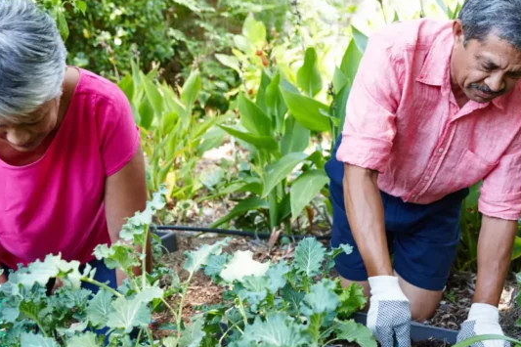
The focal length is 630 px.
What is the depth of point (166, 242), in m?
2.729
